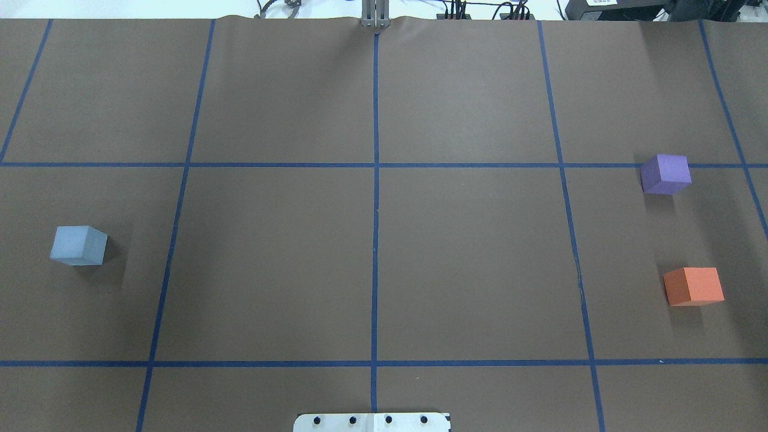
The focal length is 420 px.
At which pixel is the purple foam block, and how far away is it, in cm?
(660, 174), 83.8 cm
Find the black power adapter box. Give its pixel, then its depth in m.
(576, 10), 1.141 m
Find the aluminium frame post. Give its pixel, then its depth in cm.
(375, 14), 98.6 cm
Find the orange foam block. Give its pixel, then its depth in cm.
(684, 287), 76.4 cm
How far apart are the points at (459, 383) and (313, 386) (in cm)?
25.9
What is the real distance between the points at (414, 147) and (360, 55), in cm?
28.0
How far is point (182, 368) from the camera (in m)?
0.751
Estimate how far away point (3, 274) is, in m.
0.797
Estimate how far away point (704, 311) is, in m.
0.796
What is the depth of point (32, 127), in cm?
91.7
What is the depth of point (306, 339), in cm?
77.1
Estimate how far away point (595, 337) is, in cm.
78.2
